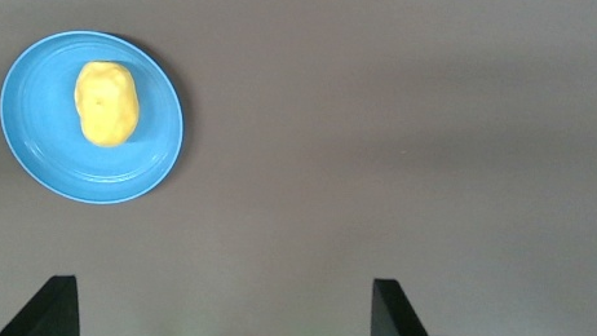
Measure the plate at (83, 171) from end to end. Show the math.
True size: about 19.9 cm
Edges: (1, 117), (181, 117)
Apparent size = 181 - 1 = 180 px
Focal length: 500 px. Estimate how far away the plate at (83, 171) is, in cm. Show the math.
Distance = focal length * true size / apparent size = 500 * 19.9 / 180 = 55.3 cm
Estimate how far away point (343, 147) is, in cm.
56.5
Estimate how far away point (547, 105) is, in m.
0.544
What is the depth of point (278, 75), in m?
0.542
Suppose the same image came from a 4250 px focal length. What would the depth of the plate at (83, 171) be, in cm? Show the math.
Distance = focal length * true size / apparent size = 4250 * 19.9 / 180 = 469.9 cm
